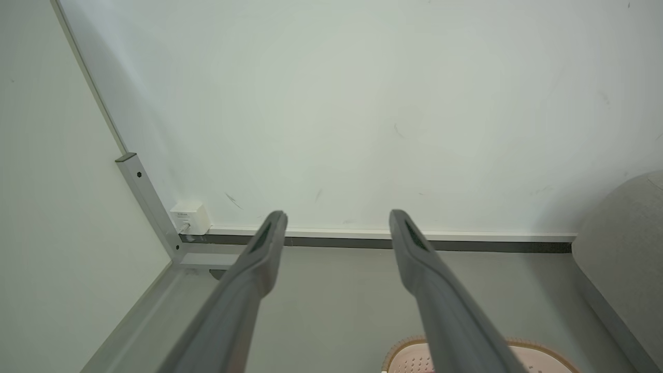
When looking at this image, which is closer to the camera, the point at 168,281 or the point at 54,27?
the point at 54,27

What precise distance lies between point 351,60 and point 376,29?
7.0 centimetres

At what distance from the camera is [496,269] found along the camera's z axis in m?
0.636

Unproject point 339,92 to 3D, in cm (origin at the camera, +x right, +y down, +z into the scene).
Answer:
(2.1, -18.1, 53.6)

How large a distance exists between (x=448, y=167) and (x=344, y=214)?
0.286 m

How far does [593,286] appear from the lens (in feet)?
1.586

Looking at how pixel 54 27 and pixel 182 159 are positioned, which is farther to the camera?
pixel 182 159

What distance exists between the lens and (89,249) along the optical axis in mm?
456

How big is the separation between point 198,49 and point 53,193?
36.2 centimetres

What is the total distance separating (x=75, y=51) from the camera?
1.399ft

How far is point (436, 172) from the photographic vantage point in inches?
23.71

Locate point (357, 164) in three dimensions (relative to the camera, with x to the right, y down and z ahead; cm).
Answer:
(6.9, -3.6, 61.6)

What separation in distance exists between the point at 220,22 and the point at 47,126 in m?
0.341

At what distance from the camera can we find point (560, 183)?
0.579 m

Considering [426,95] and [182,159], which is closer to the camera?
[426,95]

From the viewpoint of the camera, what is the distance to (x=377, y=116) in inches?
21.74

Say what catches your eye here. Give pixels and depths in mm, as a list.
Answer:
- basket (409, 357): 376 mm

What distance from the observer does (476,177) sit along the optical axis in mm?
597
